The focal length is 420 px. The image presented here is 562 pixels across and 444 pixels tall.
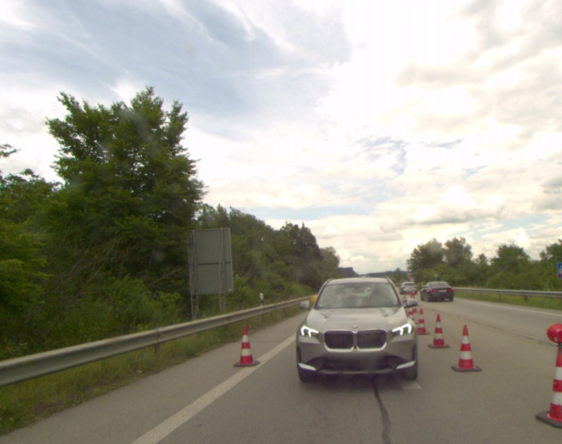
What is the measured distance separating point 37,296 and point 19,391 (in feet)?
14.8

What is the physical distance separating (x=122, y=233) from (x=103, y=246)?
1.12m

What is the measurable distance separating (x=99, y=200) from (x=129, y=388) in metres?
10.8

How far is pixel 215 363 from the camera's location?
910 cm

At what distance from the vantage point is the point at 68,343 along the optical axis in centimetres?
1041

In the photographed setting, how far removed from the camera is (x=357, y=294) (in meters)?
7.06

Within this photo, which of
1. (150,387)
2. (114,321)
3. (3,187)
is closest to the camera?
(150,387)

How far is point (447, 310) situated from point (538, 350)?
12502mm

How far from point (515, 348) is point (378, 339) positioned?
5.53 metres

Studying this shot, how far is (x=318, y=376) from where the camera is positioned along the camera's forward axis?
553cm

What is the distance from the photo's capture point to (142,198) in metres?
15.8

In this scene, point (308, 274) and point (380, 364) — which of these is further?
point (308, 274)

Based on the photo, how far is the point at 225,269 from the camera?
633 inches

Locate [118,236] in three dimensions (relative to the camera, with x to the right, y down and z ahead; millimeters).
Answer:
(-5232, 626, 15168)

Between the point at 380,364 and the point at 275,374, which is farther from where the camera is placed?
the point at 275,374

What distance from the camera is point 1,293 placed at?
25.6 ft

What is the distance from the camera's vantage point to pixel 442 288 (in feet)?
86.5

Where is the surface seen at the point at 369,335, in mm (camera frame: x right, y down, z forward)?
(1239, 1564, 5497)

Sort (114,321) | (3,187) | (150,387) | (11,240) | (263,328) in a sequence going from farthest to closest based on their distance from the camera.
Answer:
(263,328) > (114,321) > (3,187) > (11,240) > (150,387)

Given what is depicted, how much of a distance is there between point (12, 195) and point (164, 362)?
493 centimetres

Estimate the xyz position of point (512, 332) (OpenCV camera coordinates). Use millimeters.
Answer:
(6948, 3242, 11176)

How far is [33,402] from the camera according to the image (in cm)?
612
